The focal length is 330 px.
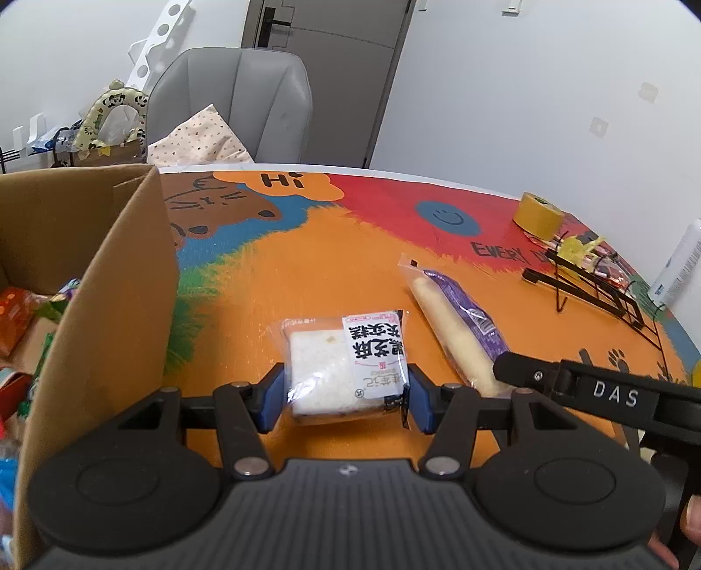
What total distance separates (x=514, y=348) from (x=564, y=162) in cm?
82.5

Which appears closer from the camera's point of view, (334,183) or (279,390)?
(279,390)

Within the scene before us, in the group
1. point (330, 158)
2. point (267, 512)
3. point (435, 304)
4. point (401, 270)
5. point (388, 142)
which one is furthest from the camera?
point (330, 158)

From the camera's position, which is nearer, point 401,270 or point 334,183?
point 401,270

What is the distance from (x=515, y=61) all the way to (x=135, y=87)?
5.469ft

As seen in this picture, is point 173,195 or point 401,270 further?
point 173,195

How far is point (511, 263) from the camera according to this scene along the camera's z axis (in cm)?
36.7

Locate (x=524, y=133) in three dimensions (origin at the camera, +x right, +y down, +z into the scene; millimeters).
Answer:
(586, -531, 873)

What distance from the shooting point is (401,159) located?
1630mm

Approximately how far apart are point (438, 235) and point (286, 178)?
8.11 inches

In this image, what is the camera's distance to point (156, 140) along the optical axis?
0.714 metres

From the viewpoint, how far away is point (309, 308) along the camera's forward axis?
23.8 cm

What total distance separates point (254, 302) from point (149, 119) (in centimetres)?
80.1

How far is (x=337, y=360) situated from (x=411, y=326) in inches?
4.56

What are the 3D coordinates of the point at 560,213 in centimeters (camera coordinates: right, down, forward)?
(34.5, -13.0, 43.9)

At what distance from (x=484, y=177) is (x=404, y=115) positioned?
29.40 inches

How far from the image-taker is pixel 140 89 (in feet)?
3.657

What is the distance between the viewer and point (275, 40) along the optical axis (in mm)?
1304

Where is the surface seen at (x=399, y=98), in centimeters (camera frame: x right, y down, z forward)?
(29.1, -108.8, 158.1)

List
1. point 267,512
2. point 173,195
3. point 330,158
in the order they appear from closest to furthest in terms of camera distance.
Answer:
1. point 267,512
2. point 173,195
3. point 330,158

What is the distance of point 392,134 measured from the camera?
5.553 feet

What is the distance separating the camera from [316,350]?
146 mm

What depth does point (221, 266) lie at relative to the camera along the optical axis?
25.1 cm
